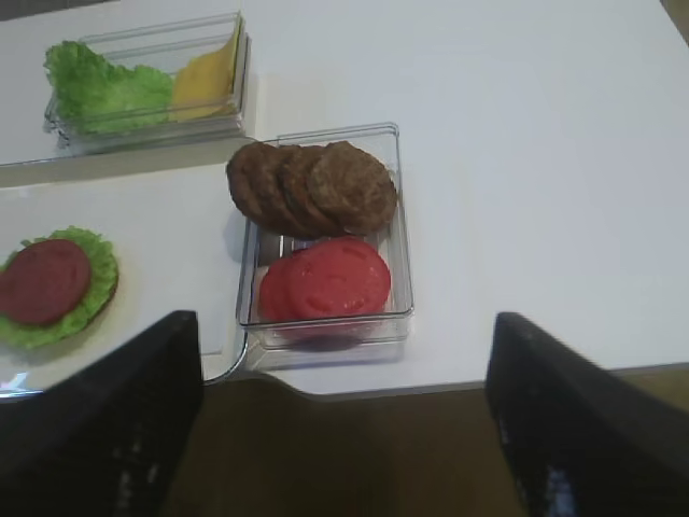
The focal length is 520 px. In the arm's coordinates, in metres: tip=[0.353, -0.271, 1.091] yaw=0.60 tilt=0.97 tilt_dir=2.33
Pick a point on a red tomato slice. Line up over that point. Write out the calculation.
Red tomato slice: pixel (340, 277)
Going straight down, the gripper lands at: (437, 502)
Offset right in the image ≈ -0.059 m
Offset up in the image ≈ 0.160 m
Image right, in the arm's axes = (cos(yaw), sin(yaw)) = (cos(0.60), sin(0.60)) = (0.825, 0.565)
Image up, in the arm's axes = (-sin(yaw), cos(yaw)) = (-0.565, 0.825)
Move = offset right · image right + offset up · image up = -0.059 · (0.825, 0.565) + 0.160 · (-0.565, 0.825) = (-0.139, 0.099) m
New position = tip + move = (0.353, -0.271) + (-0.139, 0.099) = (0.214, -0.172) m
Distance to move = √((-0.139)² + 0.099²) = 0.171 m
Lined up to begin with (within 0.02 m)? 0.171 ≥ 0.02, so no
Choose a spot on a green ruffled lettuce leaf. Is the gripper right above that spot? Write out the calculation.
Green ruffled lettuce leaf: pixel (27, 336)
Going straight down, the gripper lands at: (437, 502)
Offset right in the image ≈ -0.322 m
Offset up in the image ≈ 0.128 m
Image right, in the arm's axes = (cos(yaw), sin(yaw)) = (cos(0.60), sin(0.60)) = (0.825, 0.565)
Image up, in the arm's axes = (-sin(yaw), cos(yaw)) = (-0.565, 0.825)
Move = offset right · image right + offset up · image up = -0.322 · (0.825, 0.565) + 0.128 · (-0.565, 0.825) = (-0.338, -0.076) m
New position = tip + move = (0.353, -0.271) + (-0.338, -0.076) = (0.015, -0.347) m
Distance to move = √((-0.338)² + (-0.076)²) = 0.346 m
Lined up (within 0.02 m)? 0.346 ≥ 0.02, so no
